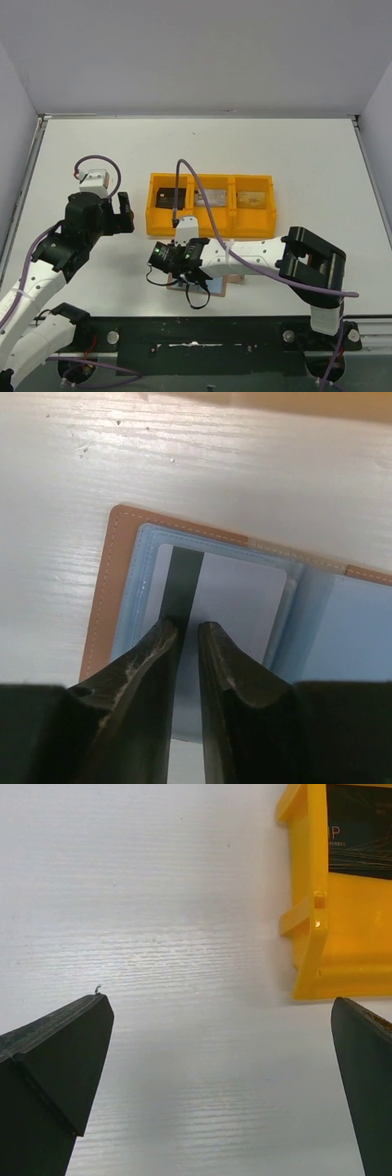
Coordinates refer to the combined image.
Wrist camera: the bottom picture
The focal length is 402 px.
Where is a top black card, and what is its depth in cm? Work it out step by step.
Pixel: (368, 818)
Endpoints: (366, 787), (369, 850)
Span in the image = √((369 − 366)² + (850 − 787)²) = 63 px
True span ≈ 5.1 cm
Distance = focal length × true span / span in the image = 402 × 5.1 / 63 = 32.5 cm
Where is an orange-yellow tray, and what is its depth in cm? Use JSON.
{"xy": [315, 909], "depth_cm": 23.0}
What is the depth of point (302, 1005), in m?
0.300
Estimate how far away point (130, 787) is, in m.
0.300
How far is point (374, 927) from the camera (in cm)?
31.4
